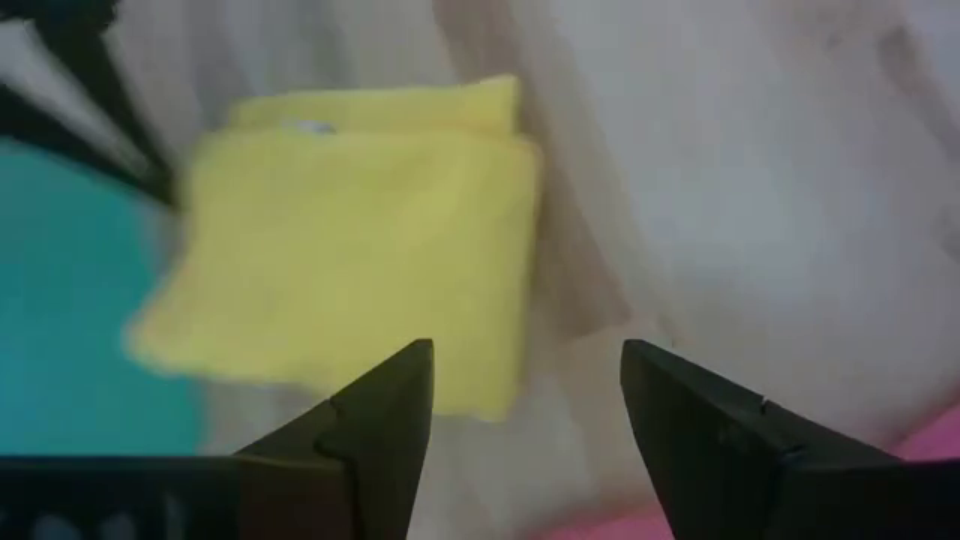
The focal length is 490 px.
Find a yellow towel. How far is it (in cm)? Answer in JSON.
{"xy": [357, 249], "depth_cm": 16.6}
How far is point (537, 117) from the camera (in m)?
0.179
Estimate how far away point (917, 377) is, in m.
0.135
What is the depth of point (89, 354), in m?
0.262
